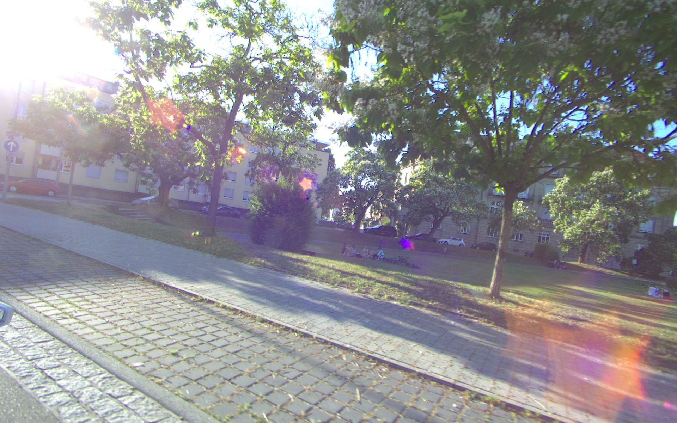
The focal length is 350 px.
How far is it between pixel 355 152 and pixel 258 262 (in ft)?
12.8

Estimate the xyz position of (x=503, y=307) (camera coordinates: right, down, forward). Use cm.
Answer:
(310, 158, 661)

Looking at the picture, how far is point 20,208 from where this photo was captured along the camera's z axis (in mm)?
15478

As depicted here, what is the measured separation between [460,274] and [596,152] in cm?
1661

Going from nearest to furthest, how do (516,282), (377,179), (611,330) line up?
(611,330)
(516,282)
(377,179)

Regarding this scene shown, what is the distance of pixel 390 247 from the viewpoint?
1556 inches

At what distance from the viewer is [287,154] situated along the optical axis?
36.7m

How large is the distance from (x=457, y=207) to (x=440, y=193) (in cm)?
306

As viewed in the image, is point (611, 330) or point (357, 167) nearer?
point (611, 330)

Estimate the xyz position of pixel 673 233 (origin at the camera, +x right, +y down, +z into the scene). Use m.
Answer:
(40.85, 1.43, 42.64)

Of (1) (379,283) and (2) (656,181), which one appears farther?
(1) (379,283)

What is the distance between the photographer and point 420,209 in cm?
3951

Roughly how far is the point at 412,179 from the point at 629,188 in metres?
37.7

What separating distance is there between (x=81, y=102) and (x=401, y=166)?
17.3 metres

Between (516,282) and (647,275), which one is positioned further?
(647,275)

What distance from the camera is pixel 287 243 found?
13.0 metres

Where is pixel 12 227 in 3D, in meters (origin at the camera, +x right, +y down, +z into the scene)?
(-9.30, 0.17, 9.88)

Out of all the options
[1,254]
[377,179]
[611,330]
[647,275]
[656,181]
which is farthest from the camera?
[647,275]

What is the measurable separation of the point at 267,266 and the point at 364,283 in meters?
2.53

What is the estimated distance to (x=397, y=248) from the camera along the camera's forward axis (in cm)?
3966

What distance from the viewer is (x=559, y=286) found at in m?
22.4

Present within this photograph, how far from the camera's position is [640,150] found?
508cm

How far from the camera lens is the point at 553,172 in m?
6.26
